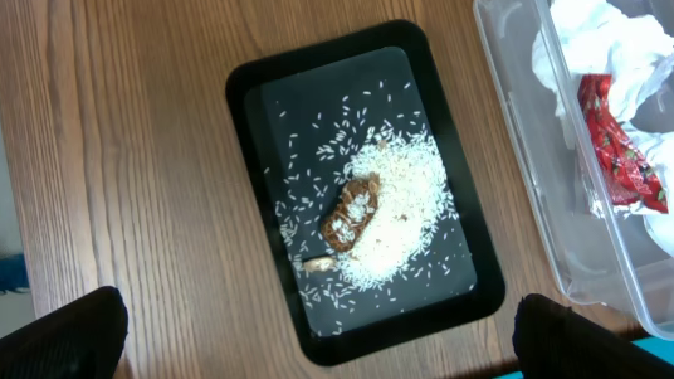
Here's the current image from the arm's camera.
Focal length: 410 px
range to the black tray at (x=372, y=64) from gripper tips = 33.5 cm.
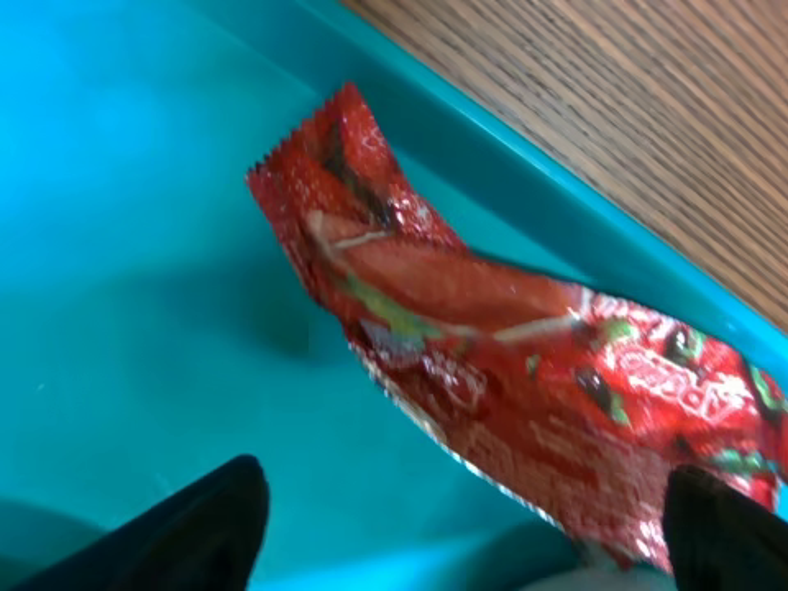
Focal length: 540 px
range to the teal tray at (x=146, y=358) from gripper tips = 7.5 cm.
